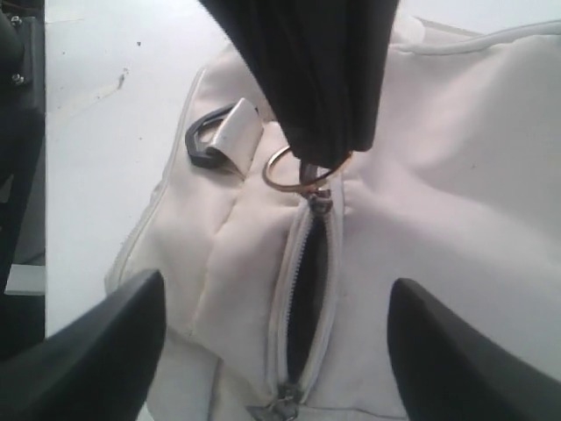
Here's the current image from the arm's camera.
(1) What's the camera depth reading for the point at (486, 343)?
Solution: Somewhere near 8.4 cm.
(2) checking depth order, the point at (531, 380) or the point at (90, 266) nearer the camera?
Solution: The point at (531, 380) is closest.
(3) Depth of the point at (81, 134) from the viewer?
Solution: About 37.7 cm.
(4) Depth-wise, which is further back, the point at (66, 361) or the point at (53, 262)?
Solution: The farther one is the point at (53, 262).
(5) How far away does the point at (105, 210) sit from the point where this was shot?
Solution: Estimated at 34.6 cm.
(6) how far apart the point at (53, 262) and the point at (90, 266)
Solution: 2.8 cm or so.
